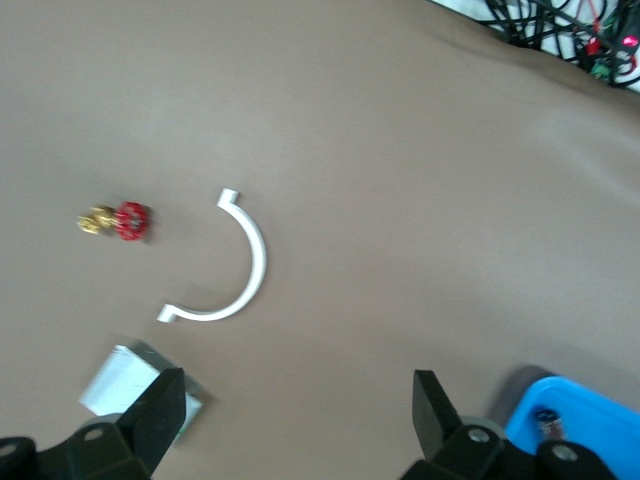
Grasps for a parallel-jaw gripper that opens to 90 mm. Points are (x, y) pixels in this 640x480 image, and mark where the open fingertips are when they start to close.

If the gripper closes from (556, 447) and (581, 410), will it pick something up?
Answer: No

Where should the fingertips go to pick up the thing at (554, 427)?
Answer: [[525, 419], [561, 413]]

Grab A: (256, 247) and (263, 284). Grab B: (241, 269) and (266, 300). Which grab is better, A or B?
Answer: B

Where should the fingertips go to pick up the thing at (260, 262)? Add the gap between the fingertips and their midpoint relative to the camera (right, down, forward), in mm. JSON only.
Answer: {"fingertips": [[244, 278], [265, 289]], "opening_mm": 32, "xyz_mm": [-91, 53, 519]}

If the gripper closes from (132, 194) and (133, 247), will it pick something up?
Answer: Yes

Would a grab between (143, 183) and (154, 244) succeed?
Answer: No

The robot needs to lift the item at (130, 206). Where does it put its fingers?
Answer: [[111, 219], [158, 221]]

